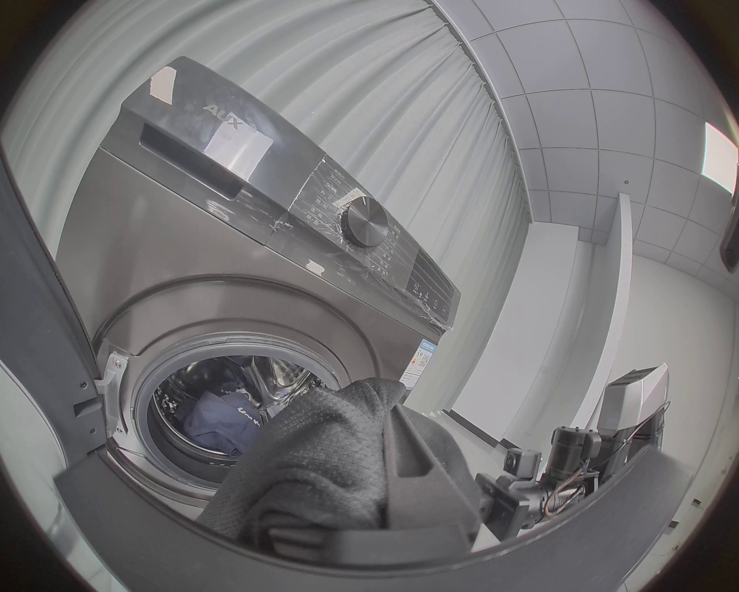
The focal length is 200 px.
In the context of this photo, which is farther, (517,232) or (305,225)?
(517,232)

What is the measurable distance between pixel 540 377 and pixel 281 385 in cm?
261.0

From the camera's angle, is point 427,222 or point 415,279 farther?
point 427,222

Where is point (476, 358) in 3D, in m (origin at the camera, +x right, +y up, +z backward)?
(1.302, -0.766, -2.185)

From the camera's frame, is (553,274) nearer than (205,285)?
No

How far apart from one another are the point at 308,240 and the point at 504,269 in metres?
2.469

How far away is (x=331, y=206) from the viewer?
0.202m

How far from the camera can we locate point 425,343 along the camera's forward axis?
37.5 centimetres

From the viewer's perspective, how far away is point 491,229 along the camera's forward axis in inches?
62.87

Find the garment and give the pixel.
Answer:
[330,463]

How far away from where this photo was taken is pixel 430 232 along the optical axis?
1.107 metres

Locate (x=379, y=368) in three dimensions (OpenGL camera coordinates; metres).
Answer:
(0.017, -0.121, -0.320)

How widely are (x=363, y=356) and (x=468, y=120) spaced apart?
5.771 feet

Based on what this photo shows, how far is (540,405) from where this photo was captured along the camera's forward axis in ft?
5.348

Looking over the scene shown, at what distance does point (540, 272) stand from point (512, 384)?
4.754 feet

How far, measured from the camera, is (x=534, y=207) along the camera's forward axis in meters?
2.164

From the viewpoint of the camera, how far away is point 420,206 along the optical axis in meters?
1.010

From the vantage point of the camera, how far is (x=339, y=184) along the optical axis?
0.205m
